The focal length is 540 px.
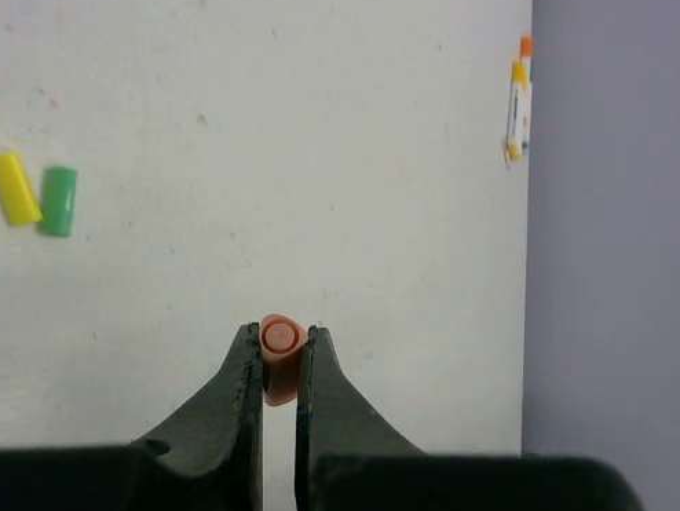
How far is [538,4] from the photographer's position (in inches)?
31.79

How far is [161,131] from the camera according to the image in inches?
11.13

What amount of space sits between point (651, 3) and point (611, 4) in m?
0.05

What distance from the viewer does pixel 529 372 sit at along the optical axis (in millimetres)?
807

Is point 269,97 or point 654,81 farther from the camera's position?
point 654,81

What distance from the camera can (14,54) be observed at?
0.22 meters

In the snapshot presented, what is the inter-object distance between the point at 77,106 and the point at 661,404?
75.9 cm

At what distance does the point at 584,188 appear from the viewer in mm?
765

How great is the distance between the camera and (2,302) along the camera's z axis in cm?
22.2

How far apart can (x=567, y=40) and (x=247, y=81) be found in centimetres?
63.1

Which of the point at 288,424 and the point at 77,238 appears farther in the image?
the point at 288,424

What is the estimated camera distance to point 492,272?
664 mm

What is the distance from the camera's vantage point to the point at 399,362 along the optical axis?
1.608ft

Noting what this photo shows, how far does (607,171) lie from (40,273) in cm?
73.0

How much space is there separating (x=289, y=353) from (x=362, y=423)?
0.04 metres

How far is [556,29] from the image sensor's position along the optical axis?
31.10 inches

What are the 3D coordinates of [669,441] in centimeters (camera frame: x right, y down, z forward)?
(42.7, 24.1, 70.2)

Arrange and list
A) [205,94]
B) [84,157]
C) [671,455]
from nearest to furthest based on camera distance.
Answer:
[84,157], [205,94], [671,455]

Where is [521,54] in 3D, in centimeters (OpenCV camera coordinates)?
(24.5, -27.3, 72.6)

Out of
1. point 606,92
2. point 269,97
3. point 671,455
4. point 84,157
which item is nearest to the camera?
point 84,157

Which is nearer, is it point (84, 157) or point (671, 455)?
point (84, 157)

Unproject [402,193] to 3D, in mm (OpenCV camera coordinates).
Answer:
(56, -56, 485)

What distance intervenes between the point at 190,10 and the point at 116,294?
16.2cm
